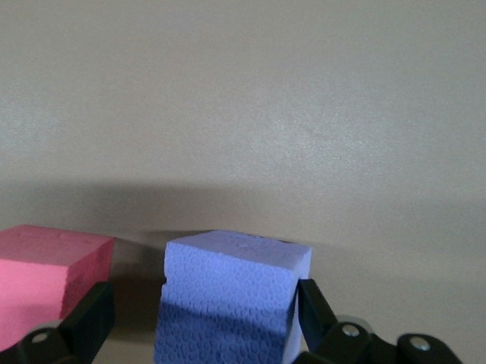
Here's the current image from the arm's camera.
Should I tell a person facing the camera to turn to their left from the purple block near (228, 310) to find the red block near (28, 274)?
no
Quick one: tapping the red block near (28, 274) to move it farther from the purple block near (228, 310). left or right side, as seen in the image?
right
